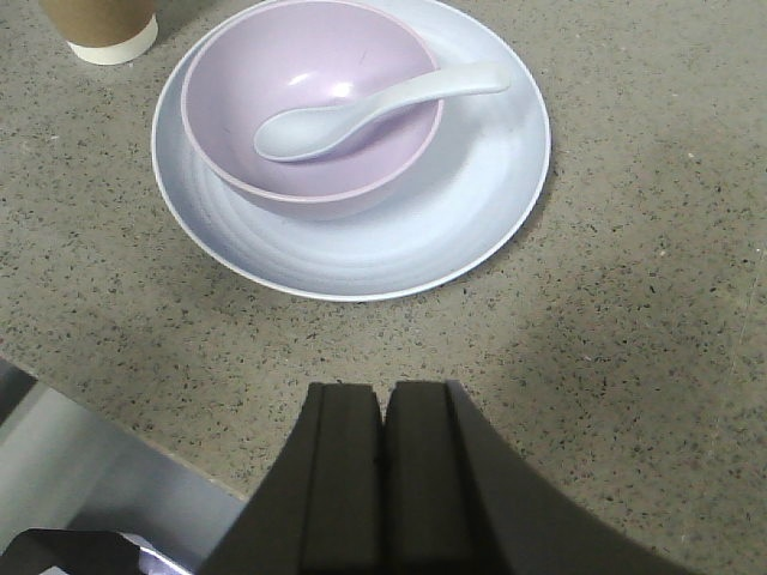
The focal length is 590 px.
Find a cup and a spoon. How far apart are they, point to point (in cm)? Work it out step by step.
Cup: pixel (104, 30), depth ≈ 37.3 cm
Spoon: pixel (296, 134), depth ≈ 35.7 cm
Gap in the image plane ≈ 14.0 cm
Depth gap = 37.3 - 35.7 = 1.6 cm
Total distance = sqrt(gap in the image plane^2 + depth gap^2) = sqrt(14.0^2 + 1.6^2) = 14.1 cm
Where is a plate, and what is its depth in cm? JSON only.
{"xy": [470, 192], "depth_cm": 34.7}
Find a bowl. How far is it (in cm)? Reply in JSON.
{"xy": [285, 54], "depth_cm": 35.4}
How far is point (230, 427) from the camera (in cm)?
29.1
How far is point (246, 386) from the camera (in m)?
0.300
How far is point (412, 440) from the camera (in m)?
0.095
